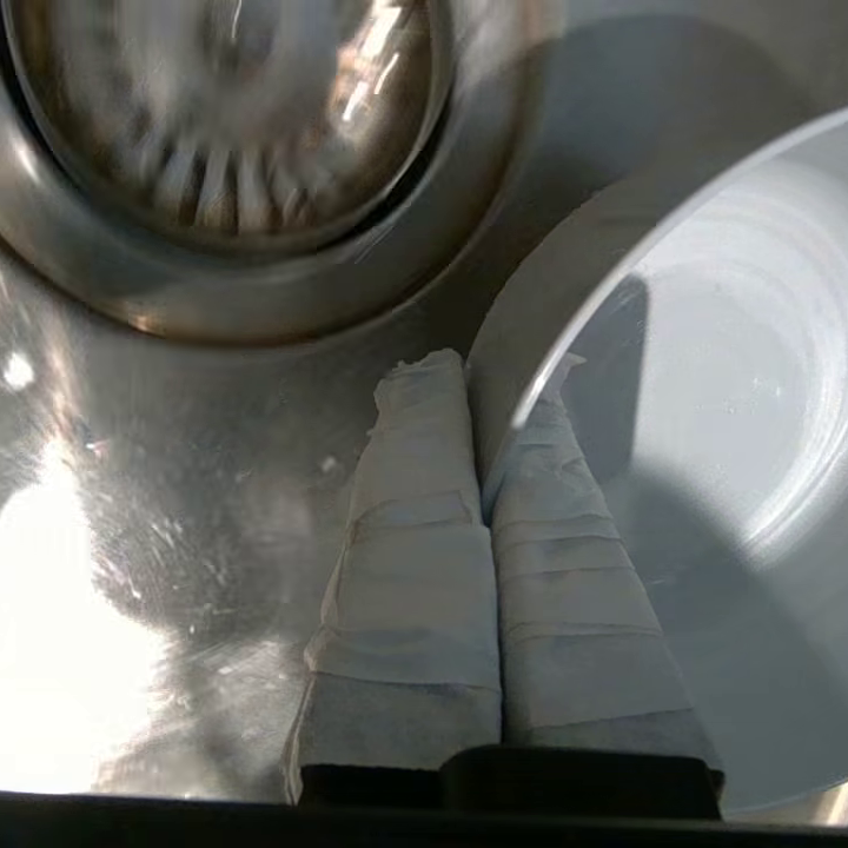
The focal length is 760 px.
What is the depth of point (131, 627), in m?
0.17
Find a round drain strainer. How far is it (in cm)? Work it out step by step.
Pixel: (237, 113)
Opposite edges: (38, 126), (434, 126)
Size in the image = 434 - 38 = 396 px
True size ≈ 7.8 cm
Depth = focal length * true size / size in the image = 760 * 7.8 / 396 = 15.0 cm
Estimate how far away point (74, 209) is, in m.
0.15
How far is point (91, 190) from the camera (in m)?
0.15
